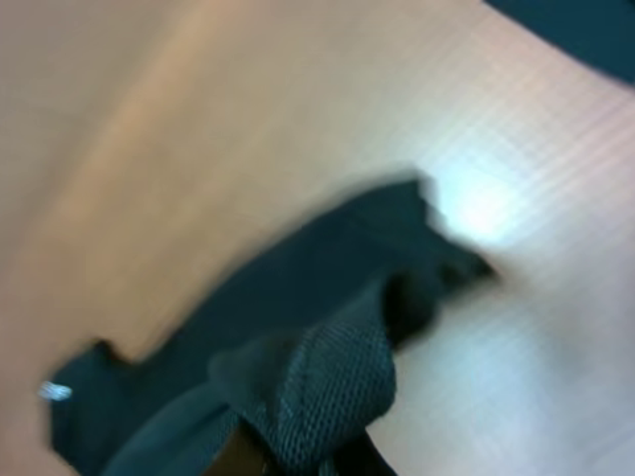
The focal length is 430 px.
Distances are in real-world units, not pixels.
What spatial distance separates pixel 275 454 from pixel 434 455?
1.032 ft

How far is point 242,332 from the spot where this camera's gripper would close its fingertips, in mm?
328

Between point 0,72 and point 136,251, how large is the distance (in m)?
0.227

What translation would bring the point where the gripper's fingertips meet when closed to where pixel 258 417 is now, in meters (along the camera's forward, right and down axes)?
(-0.026, -0.005, -0.006)

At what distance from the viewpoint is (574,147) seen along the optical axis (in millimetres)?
296

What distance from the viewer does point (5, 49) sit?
1.317 ft

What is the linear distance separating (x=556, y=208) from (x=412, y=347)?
144 mm

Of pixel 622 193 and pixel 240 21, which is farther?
pixel 240 21

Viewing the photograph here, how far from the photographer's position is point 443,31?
33.9 cm

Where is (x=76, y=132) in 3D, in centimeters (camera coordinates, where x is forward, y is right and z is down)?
(52.2, -30.4, -13.2)

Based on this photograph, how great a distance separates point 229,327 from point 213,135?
0.198m

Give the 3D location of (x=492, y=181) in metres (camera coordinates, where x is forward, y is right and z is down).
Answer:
(0.318, 0.127, -0.041)

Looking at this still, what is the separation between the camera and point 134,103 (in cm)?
50.3

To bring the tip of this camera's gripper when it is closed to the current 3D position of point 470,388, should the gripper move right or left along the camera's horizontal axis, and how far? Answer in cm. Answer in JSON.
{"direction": "right", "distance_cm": 11.6}

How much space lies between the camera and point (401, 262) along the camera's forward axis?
0.342 meters

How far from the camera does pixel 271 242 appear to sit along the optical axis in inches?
15.89

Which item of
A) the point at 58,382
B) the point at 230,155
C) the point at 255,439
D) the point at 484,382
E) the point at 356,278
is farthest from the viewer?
the point at 58,382

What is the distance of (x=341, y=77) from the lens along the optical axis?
37.8 cm

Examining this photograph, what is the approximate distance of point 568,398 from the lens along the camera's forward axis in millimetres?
291

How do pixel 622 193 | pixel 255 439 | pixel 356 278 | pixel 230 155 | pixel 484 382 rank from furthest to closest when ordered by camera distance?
pixel 230 155 > pixel 356 278 > pixel 484 382 > pixel 622 193 > pixel 255 439

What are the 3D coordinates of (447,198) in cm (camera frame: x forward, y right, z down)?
(33.3, 9.9, -3.0)

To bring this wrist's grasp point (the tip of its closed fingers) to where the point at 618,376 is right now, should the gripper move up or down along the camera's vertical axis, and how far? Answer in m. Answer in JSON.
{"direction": "down", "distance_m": 0.053}

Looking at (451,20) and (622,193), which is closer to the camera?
(622,193)

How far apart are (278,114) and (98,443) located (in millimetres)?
427

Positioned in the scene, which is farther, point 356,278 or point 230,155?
point 230,155

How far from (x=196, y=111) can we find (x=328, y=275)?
0.774 feet

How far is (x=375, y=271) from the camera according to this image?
0.351 m
